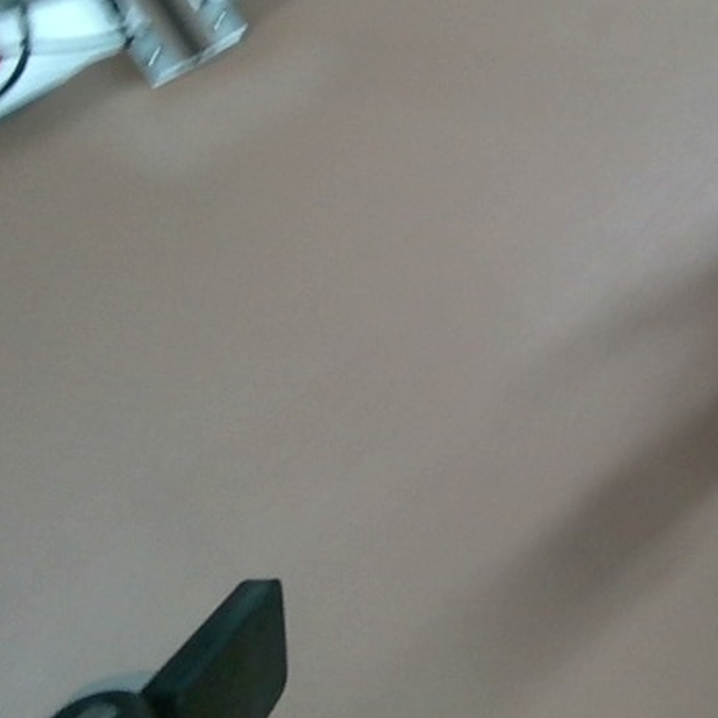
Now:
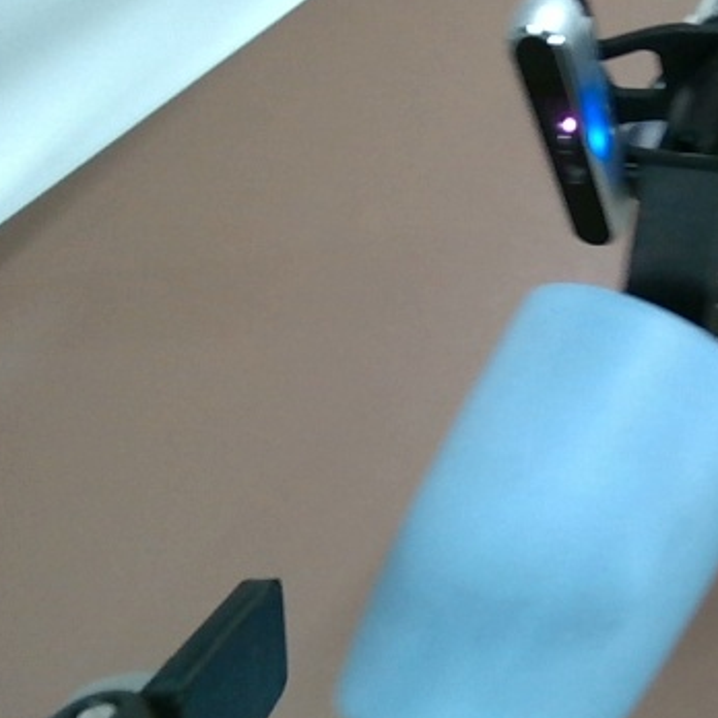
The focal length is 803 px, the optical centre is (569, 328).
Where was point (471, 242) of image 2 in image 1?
[715, 75]
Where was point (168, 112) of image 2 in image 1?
out of view
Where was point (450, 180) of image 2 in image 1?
[708, 11]
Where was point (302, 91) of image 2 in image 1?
out of view
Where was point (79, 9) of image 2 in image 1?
out of view
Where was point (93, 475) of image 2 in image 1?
[357, 203]
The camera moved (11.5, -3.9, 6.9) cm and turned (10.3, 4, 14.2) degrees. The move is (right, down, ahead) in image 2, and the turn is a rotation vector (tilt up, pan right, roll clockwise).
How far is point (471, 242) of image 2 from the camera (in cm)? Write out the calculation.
Match in image 1: (715, 75)
Lens distortion: small
Corrected for the turn = (715, 75) rotated by (-10.3, -4, -14.2) degrees = (608, 207)
Disparity in x = 608 − 471 = 137 px
Pixels from centre = 608 − 569 = 39 px
Depth = (focal length × move right − pixels from centre × move ahead) ÷ disparity = (803 × 11.5 − 39 × 6.9) ÷ 137 = (9234.5 − 269.1) ÷ 137 = 8965.4 ÷ 137 = 65.4 cm
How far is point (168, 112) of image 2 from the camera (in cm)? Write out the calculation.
Match in image 1: out of view, so can't triangulate
Depth ≈ 66.5 cm
